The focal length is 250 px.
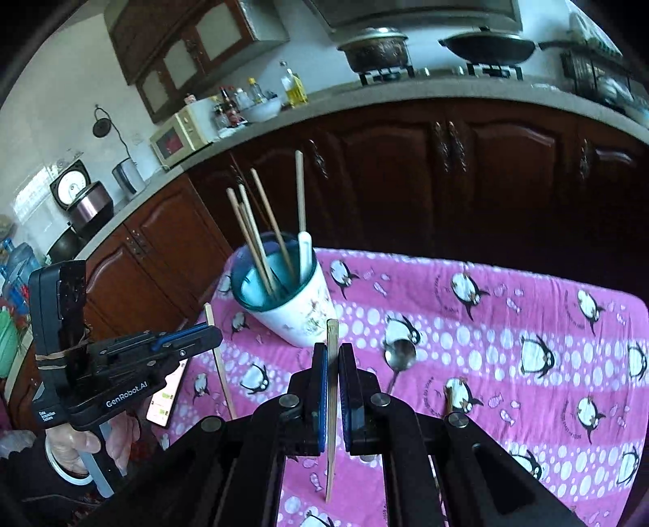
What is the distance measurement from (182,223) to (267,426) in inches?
50.79

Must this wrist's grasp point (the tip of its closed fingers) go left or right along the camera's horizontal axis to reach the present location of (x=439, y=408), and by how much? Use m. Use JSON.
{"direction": "right", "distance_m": 0.126}

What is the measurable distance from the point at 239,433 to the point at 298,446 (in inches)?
0.78

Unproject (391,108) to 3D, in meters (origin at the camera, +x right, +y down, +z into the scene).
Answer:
(0.170, -0.476, 0.521)

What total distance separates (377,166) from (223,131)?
74.8cm

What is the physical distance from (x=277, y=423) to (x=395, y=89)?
690 millimetres

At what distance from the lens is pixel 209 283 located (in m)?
1.299

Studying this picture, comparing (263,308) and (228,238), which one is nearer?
(263,308)

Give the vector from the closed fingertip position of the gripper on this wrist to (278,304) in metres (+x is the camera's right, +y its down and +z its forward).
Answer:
(-0.057, -0.019, 0.152)

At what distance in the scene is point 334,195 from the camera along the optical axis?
83.4 cm

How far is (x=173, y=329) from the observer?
112.0cm

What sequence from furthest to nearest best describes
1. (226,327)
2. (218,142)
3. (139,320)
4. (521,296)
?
(139,320) > (218,142) > (226,327) > (521,296)

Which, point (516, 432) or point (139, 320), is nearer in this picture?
point (516, 432)

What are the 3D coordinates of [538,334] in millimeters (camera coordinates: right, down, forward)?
(262, 57, 224)

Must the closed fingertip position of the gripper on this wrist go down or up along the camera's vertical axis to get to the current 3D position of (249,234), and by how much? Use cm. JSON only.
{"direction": "up", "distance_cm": 11.1}

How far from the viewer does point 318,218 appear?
0.948m

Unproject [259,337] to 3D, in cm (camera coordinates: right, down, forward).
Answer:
(-11.2, 8.2, 40.3)

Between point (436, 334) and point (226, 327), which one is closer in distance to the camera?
point (436, 334)

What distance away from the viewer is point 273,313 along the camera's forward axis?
28.5 centimetres

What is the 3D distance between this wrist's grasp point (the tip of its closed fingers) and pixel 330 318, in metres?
0.225

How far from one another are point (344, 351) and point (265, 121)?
834mm

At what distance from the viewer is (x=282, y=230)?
3.559ft

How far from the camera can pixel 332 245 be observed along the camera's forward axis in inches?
40.55

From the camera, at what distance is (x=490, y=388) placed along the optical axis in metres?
0.229

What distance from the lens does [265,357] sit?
1.224 feet

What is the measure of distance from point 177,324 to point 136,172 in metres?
0.860

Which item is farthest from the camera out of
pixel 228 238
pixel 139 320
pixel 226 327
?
pixel 228 238
